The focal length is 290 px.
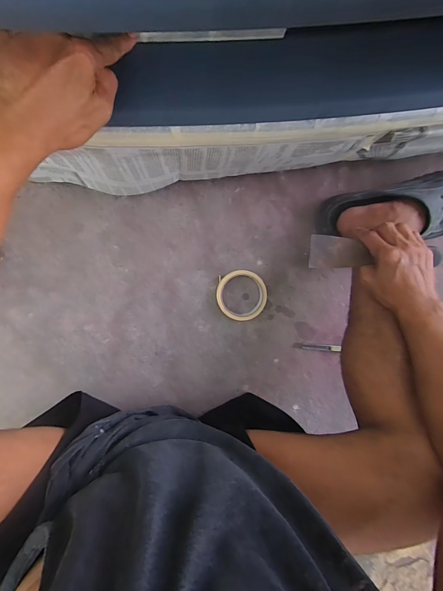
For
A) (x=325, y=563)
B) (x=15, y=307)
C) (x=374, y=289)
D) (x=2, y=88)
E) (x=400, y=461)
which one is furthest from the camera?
(x=15, y=307)

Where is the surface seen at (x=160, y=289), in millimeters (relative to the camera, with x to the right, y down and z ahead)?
(-117, -11, 549)

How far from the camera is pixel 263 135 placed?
13.66 inches

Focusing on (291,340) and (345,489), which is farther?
(291,340)

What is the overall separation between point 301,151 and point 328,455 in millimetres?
415

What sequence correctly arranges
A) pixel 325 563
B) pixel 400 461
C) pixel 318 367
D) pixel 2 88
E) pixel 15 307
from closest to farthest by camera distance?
pixel 2 88, pixel 325 563, pixel 400 461, pixel 15 307, pixel 318 367

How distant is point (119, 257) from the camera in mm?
539

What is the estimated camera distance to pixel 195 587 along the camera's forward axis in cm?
20.3

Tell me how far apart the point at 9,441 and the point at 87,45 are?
1.365ft

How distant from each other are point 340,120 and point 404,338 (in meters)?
0.297

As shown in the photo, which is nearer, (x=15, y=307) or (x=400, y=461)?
(x=400, y=461)

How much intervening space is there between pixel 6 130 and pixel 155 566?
1.133 ft

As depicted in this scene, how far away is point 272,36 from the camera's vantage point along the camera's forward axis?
0.985 feet

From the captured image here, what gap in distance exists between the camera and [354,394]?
44.5 cm

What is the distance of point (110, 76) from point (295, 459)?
50.7 cm

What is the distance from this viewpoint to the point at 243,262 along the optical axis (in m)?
0.558

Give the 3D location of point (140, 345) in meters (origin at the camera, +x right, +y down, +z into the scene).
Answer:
(-0.158, 0.097, 0.560)

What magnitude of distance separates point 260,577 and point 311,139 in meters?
0.439

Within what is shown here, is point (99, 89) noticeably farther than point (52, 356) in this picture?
No

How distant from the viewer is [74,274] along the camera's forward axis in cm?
53.5

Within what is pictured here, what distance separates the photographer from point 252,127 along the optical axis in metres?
0.337

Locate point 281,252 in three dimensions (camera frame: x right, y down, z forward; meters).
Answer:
(0.117, -0.084, 0.569)

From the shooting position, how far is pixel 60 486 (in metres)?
0.340
